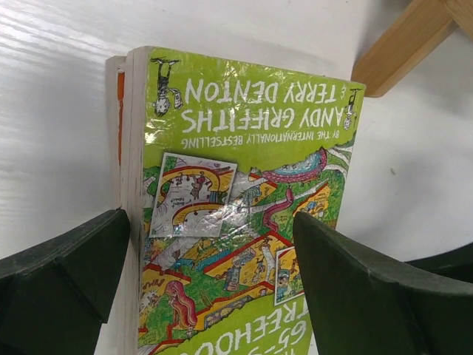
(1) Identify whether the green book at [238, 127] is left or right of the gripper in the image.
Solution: Right
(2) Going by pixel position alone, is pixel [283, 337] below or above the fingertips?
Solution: Below
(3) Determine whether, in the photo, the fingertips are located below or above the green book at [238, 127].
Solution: Below
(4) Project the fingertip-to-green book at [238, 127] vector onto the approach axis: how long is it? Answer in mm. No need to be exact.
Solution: 30 mm
